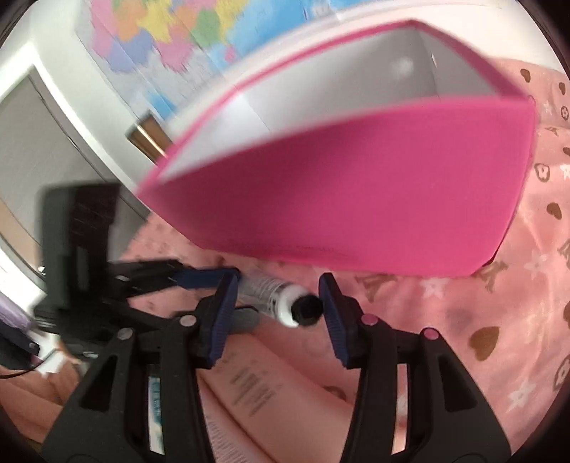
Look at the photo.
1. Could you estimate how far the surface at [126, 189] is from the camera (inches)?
46.7
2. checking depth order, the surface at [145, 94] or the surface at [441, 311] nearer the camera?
surface at [441, 311]
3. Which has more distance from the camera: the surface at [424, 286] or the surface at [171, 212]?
surface at [171, 212]
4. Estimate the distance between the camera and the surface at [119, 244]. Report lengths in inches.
45.9
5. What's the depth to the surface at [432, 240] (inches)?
3.1
